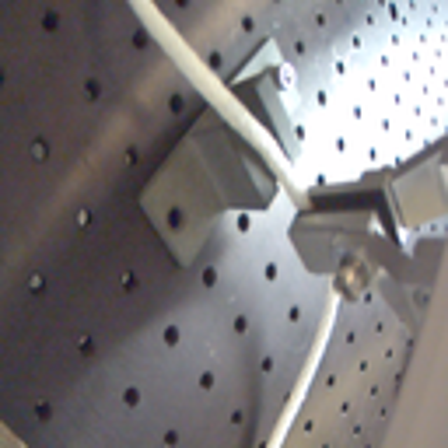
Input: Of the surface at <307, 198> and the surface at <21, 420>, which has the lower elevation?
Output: The surface at <21, 420>.
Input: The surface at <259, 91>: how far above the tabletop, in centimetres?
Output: 2.8 cm.
